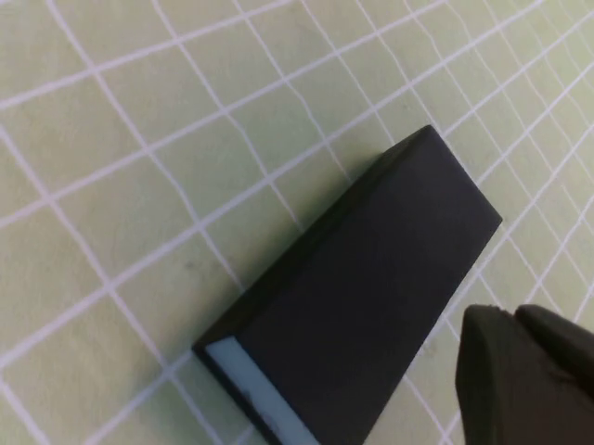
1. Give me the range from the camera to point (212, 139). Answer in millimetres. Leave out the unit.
261
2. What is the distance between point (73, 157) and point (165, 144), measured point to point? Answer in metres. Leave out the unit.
0.040
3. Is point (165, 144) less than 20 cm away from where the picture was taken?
No.
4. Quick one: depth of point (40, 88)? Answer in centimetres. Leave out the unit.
22.4
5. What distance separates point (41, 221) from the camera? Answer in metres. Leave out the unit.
0.208
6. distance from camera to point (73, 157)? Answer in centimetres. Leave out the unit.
22.3
